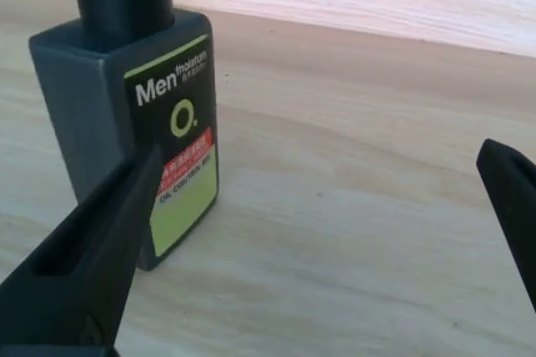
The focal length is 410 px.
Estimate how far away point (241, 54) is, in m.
0.39
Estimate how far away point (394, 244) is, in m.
0.21
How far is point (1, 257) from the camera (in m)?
0.19
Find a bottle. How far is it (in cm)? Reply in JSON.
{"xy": [124, 60], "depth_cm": 13.1}
